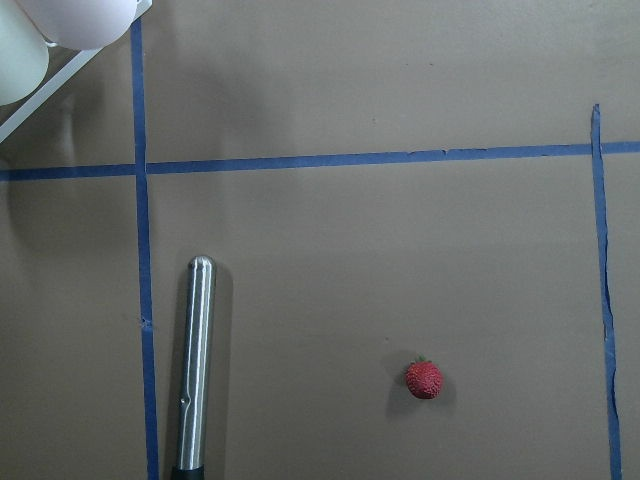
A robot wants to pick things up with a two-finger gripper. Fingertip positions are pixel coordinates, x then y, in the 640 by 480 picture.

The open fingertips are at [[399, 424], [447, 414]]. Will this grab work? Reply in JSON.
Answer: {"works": false, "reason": "misses"}

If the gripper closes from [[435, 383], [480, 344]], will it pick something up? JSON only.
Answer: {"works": false, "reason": "finger_hits_object"}

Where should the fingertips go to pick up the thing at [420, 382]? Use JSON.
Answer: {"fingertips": [[398, 396], [443, 357]]}

